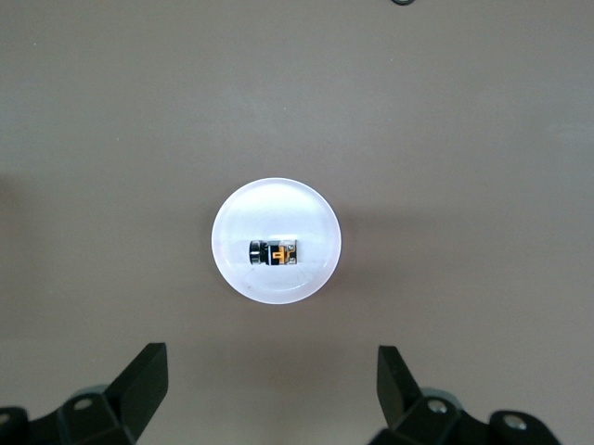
the orange switch at x=274, y=250 camera depth	49.3 cm
sideways offset of the orange switch at x=274, y=250 from fingertips	2.0 cm left
